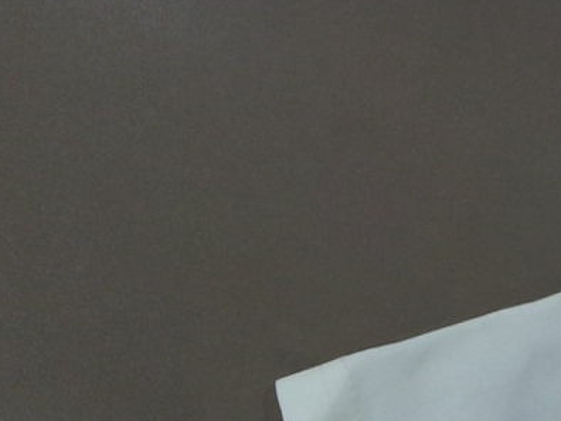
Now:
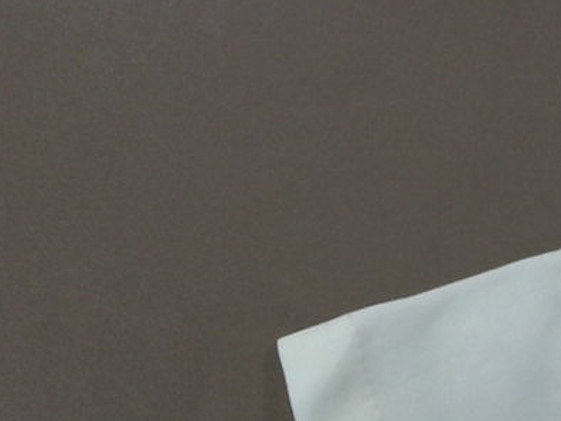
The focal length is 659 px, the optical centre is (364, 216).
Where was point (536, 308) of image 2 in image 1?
[514, 354]
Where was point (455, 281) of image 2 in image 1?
[441, 327]
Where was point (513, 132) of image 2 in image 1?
[496, 189]
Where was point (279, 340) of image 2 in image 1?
[277, 382]
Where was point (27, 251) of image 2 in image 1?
[42, 293]
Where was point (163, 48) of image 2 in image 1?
[173, 104]
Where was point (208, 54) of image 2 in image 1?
[215, 110]
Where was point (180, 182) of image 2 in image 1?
[187, 230]
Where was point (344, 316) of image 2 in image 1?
[338, 360]
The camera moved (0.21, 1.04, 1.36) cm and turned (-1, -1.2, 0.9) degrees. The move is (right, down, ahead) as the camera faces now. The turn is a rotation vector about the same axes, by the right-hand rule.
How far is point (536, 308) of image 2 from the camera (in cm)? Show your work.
Same point in image 1: (514, 354)
Lens distortion: small
With the camera's turn undone = (514, 354) rotated by (1, 1.2, -0.9) degrees = (530, 340)
Disparity in y = 340 - 308 = 32 px
Pixels from centre = 340 - 216 = 124 px
Depth = (focal length · move down - pixels from centre · move ahead) / disparity = (659 · 1.04 - 124 · 1.36) / 32 = (685.36 - 168.64) / 32 = 516.72 / 32 = 16.1 cm
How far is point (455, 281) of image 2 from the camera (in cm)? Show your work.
Same point in image 1: (441, 327)
Lens distortion: small
With the camera's turn undone = (441, 327) rotated by (1, 1.2, -0.9) degrees = (456, 314)
Disparity in y = 314 - 281 = 33 px
Pixels from centre = 314 - 216 = 98 px
Depth = (focal length · move down - pixels from centre · move ahead) / disparity = (659 · 1.04 - 98 · 1.36) / 33 = (685.36 - 133.28) / 33 = 552.08 / 33 = 16.7 cm
